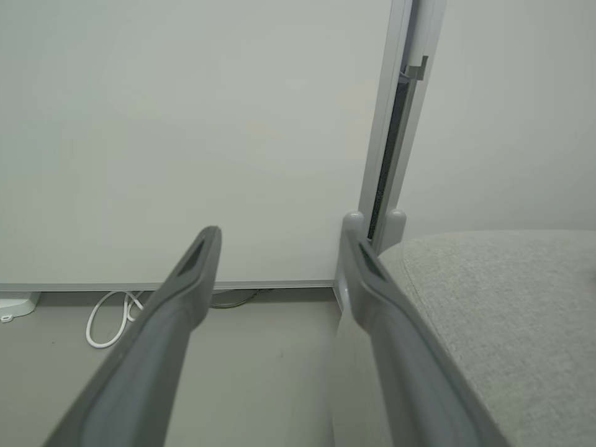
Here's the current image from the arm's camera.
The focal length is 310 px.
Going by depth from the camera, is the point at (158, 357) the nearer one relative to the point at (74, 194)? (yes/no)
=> yes
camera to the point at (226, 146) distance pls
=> 479 millimeters
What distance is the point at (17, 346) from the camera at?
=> 529 millimeters
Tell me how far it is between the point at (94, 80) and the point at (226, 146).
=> 205 millimeters
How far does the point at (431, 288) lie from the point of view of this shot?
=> 244 millimeters
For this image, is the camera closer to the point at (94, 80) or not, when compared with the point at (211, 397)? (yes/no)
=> yes
